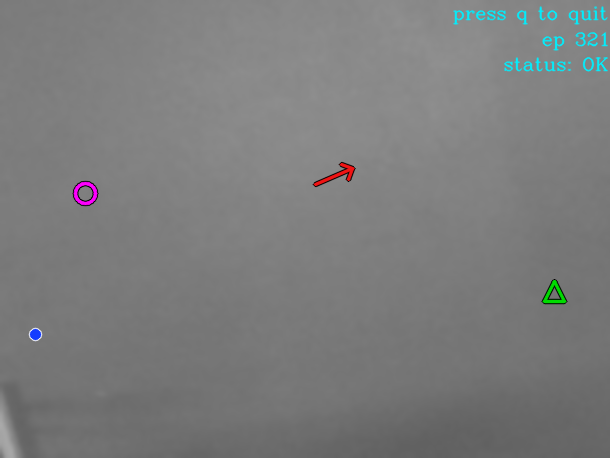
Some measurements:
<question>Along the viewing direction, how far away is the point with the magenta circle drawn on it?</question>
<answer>62.2 cm.</answer>
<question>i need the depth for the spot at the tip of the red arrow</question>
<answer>59.9 cm.</answer>
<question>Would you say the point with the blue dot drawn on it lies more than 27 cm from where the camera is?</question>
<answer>Yes.</answer>
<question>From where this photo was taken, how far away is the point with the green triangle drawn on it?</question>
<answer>58.5 cm.</answer>
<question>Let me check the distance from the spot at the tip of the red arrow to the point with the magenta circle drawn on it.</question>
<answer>18.6 cm.</answer>
